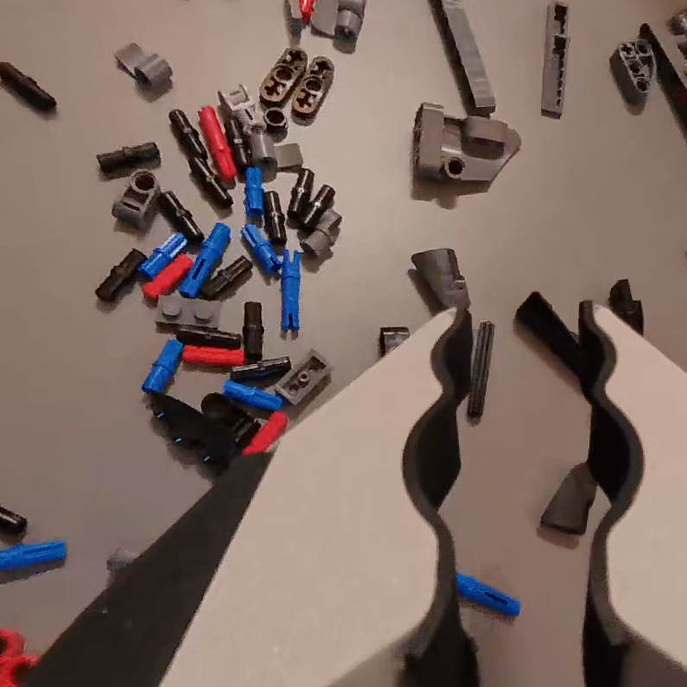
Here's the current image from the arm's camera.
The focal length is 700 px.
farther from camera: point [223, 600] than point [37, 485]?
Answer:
No.
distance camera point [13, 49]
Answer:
0.239 meters.
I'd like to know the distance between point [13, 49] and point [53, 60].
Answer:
0.010 meters.
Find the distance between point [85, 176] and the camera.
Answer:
0.227 meters.
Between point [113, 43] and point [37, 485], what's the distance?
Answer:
0.134 meters.
